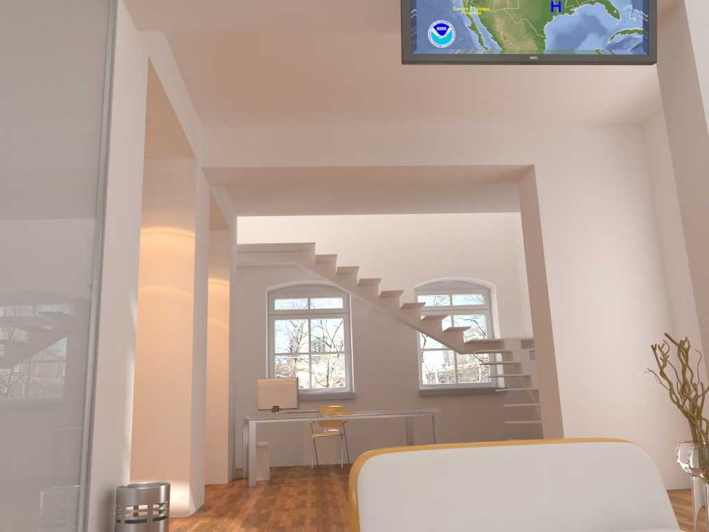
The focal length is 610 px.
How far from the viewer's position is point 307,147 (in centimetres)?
578

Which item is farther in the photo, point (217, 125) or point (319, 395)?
point (319, 395)

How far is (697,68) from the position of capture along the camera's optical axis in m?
3.41

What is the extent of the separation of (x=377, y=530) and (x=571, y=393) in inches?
167

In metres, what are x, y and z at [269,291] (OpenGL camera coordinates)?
(-1.35, -0.40, -9.74)

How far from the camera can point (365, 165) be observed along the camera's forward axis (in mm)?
5774

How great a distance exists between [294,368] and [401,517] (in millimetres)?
9773

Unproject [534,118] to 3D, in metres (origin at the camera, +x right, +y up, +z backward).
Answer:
(1.71, 1.40, -5.83)

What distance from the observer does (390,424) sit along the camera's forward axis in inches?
358

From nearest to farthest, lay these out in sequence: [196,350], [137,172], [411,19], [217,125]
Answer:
[411,19]
[137,172]
[196,350]
[217,125]

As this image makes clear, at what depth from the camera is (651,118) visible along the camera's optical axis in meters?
5.87

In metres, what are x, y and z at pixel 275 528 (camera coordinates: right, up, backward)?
(-0.54, -1.79, -4.20)

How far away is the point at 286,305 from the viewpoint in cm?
1151

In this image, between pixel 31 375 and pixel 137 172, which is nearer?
pixel 31 375

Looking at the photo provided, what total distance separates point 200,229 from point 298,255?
3.38m

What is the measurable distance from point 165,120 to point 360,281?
431 centimetres

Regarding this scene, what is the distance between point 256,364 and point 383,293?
7.43 ft

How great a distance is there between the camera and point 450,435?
29.9 ft

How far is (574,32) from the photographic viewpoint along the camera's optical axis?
329cm

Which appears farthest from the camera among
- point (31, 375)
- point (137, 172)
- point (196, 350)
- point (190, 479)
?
point (196, 350)

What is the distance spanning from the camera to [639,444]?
535 cm

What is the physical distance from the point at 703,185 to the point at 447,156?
108 inches

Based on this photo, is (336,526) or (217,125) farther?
(217,125)
